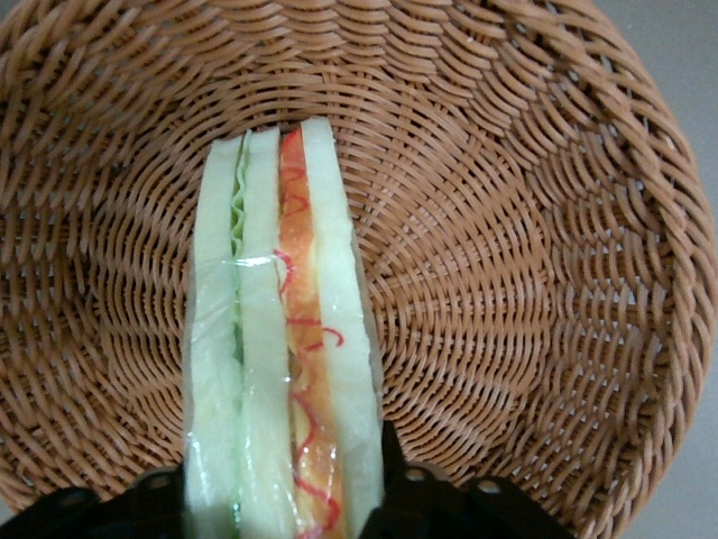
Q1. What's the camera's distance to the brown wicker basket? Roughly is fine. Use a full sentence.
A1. Measured from the camera, the brown wicker basket is 187mm away.

